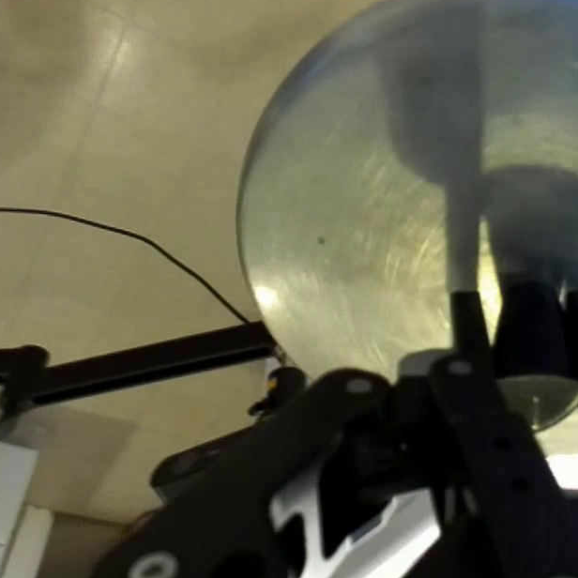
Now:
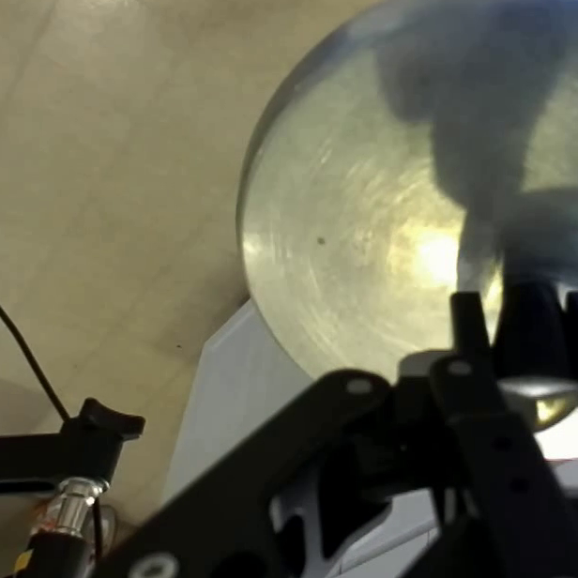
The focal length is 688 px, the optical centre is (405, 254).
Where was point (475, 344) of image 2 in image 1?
on the gripper
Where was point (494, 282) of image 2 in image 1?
moved
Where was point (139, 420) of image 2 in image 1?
hidden
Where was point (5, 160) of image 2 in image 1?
[78, 207]
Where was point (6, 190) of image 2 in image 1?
[80, 234]
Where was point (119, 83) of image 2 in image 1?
[172, 123]
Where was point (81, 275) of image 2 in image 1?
[150, 302]
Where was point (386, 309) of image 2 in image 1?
moved
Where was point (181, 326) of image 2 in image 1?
hidden
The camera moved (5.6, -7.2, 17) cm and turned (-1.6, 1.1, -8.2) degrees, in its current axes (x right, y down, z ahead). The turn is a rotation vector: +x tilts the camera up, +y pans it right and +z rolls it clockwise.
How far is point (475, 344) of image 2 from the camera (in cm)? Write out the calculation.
Match in image 1: it moves with the camera, so can't triangulate
Depth by eye ≈ 13.8 cm
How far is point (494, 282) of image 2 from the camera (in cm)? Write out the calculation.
Match in image 1: it moved, so can't triangulate
Depth by eye ≈ 16.7 cm
